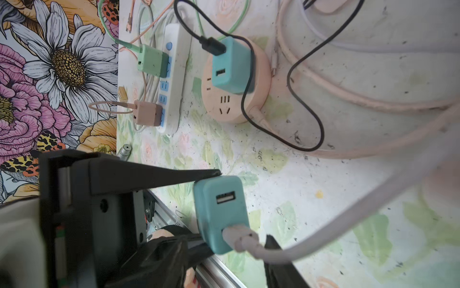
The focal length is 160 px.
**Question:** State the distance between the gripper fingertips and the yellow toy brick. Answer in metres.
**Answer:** not found

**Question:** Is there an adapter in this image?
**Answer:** yes

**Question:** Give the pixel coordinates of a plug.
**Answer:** column 239, row 238

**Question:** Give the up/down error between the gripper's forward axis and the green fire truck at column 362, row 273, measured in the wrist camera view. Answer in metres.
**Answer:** not in frame

